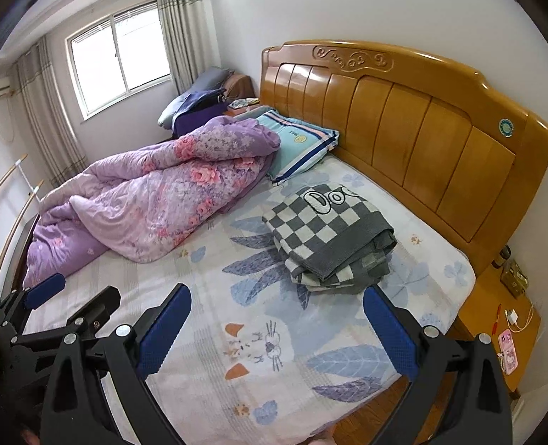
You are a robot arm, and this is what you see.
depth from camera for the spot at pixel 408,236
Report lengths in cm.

66.6 centimetres

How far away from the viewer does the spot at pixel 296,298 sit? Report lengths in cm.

58.7 centimetres

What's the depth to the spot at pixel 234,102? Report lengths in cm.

189.9 centimetres

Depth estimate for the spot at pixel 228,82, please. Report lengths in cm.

196.9 centimetres

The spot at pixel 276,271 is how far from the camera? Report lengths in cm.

65.7 centimetres

